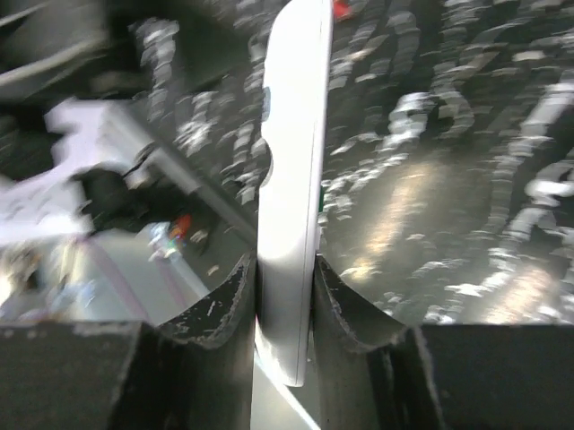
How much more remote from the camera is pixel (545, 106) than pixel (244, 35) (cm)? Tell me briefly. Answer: The range offset of pixel (545, 106) beyond pixel (244, 35) is 5.8 centimeters.
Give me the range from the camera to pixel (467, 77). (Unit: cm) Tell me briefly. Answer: Along the camera's viewing axis, pixel (467, 77) is 28.8 centimeters out.
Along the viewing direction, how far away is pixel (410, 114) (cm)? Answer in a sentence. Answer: The distance from the camera to pixel (410, 114) comes out to 32.0 centimeters.
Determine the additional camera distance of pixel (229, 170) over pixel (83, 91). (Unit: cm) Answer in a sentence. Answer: Taking pixel (83, 91) as the reference, pixel (229, 170) is farther away by 27.5 centimeters.
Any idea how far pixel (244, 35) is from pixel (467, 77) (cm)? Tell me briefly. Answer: As the crow flies, pixel (244, 35) to pixel (467, 77) is 19.5 centimeters.
